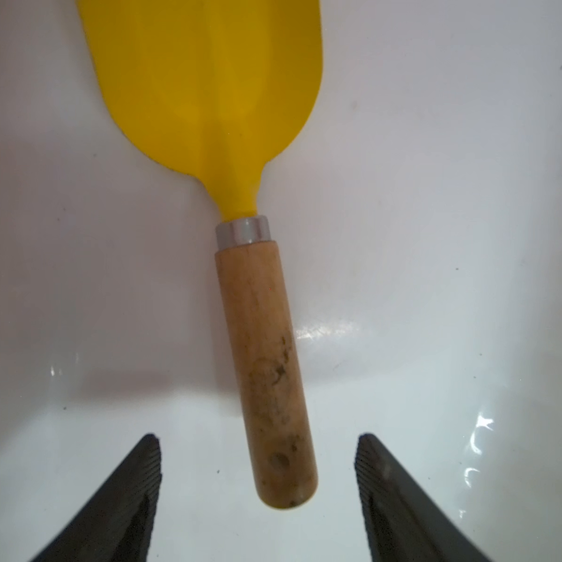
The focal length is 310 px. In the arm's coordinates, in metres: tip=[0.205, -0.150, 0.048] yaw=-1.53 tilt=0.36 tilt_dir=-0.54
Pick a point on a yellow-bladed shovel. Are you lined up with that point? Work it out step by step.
Yellow-bladed shovel: at (262, 369)
Where the gripper would land: (254, 443)
Gap right in the image ~ 0.003 m
Gap up in the image ~ 0.022 m
Image right, in the arm's axes = (cos(yaw), sin(yaw)) = (cos(-1.53), sin(-1.53)) = (0.041, -0.999)
Image up, in the arm's axes = (-sin(yaw), cos(yaw)) = (0.999, 0.041)
Move = gap right * image right + gap up * image up = 0.003 * (0.041, -0.999) + 0.022 * (0.999, 0.041) = (0.022, -0.002) m
Target = tip + move = (0.205, -0.150) + (0.022, -0.002) = (0.227, -0.152) m
Length of the move = sqrt(0.022**2 + (-0.002)**2) = 0.022 m
Lined up (within 0.02 m)? 0.022 >= 0.02, so no
